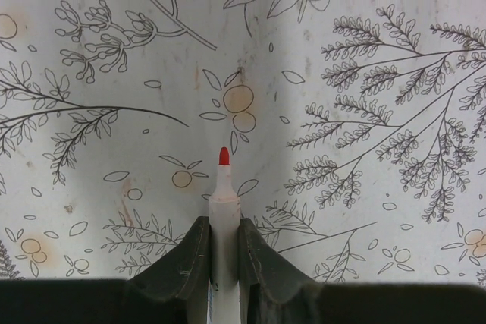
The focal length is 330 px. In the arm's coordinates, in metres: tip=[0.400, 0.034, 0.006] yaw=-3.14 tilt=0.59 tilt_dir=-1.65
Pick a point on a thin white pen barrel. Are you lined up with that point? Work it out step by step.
Thin white pen barrel: at (224, 202)
Where the gripper would land: (225, 226)
Error right in the picture ≈ -0.001 m
Error up in the picture ≈ 0.014 m
Picture right, in the arm's axes = (cos(yaw), sin(yaw)) = (cos(-3.14), sin(-3.14)) = (-1.000, -0.002)
Picture up, in the arm's axes = (-sin(yaw), cos(yaw)) = (0.002, -1.000)
Move = error right * picture right + error up * picture up = -0.001 * (-1.000, -0.002) + 0.014 * (0.002, -1.000) = (0.001, -0.014) m
Goal = tip + move = (0.400, 0.034) + (0.001, -0.014) = (0.401, 0.020) m
Length of the move = sqrt(0.001^2 + (-0.014)^2) = 0.014 m
Lined up (within 0.02 m)? 0.014 < 0.02, so yes
